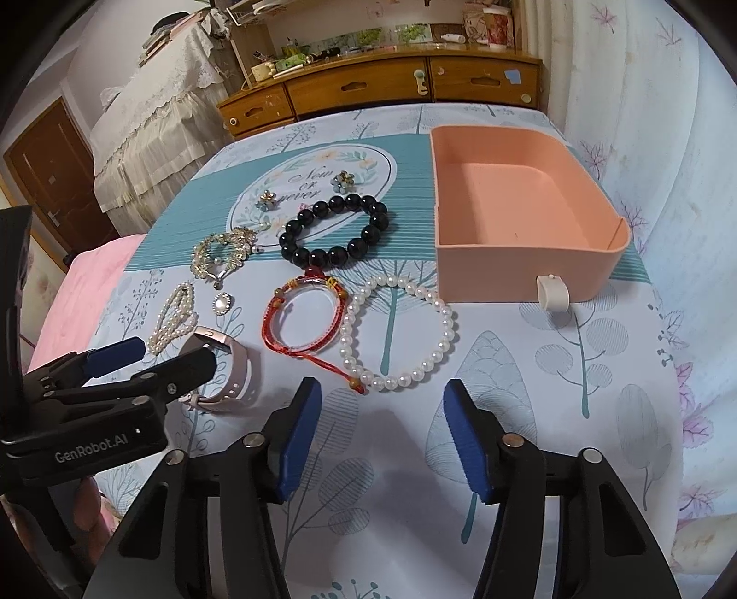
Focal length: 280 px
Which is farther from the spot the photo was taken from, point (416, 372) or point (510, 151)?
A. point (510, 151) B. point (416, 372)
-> A. point (510, 151)
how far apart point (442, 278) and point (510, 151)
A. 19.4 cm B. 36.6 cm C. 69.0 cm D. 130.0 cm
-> A. 19.4 cm
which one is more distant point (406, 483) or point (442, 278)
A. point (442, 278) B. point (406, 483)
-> A. point (442, 278)
